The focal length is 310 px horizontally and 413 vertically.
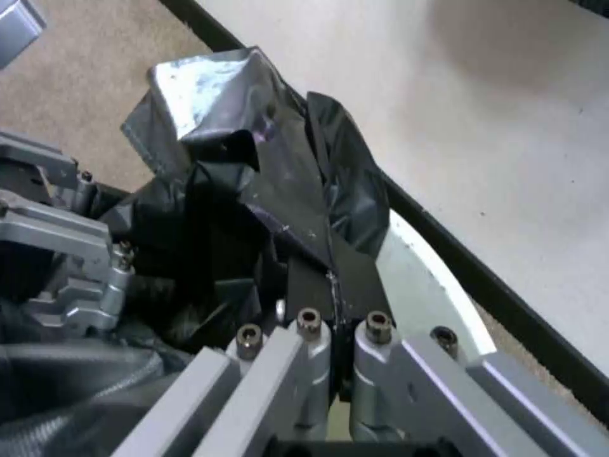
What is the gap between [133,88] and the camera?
1.895ft

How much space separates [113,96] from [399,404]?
2.113ft

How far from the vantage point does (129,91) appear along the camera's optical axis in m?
0.571

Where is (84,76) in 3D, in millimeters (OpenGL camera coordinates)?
(-407, 211, -563)

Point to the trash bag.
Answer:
(254,164)

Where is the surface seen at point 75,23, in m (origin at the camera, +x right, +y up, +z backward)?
(-0.460, 0.309, -0.612)

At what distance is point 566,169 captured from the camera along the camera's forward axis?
378mm

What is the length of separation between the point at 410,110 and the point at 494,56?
12.3 cm

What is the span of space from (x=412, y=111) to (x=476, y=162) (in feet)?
0.357

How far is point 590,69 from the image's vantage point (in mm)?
324

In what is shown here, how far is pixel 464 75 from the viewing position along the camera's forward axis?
404 mm

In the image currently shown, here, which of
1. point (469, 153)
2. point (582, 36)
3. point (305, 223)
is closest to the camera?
point (305, 223)

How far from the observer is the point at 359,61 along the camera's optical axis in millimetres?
487

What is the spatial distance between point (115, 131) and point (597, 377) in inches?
33.18

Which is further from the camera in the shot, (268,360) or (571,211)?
(571,211)

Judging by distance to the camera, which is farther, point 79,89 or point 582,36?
point 79,89

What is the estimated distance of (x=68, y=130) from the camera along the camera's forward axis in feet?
1.676

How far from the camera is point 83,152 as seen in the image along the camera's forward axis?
1.642ft
